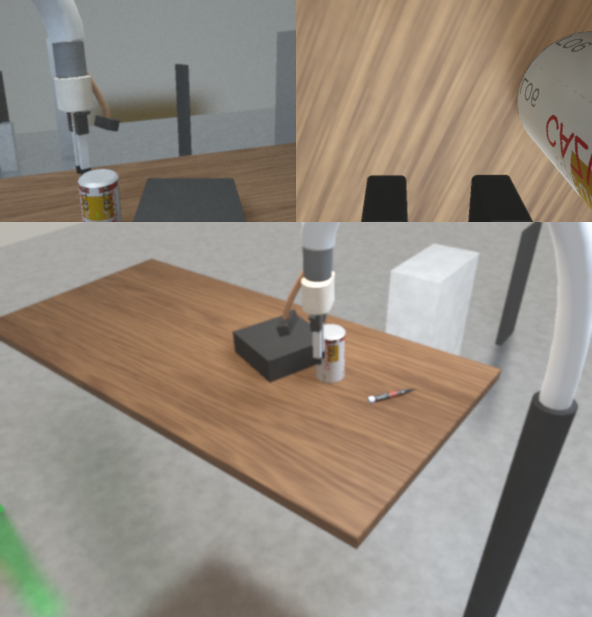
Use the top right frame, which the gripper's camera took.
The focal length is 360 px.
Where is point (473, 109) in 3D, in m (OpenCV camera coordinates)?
(0.015, -0.001, 0.189)

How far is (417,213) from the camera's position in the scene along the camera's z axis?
21.0 cm

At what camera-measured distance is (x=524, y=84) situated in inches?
6.99

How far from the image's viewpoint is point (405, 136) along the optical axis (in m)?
0.19

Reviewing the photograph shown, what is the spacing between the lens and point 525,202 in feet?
0.71

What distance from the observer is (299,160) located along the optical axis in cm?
18.6

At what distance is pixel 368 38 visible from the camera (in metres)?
0.17

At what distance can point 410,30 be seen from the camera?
16.8cm

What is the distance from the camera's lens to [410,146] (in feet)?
0.63

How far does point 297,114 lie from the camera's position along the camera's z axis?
175mm
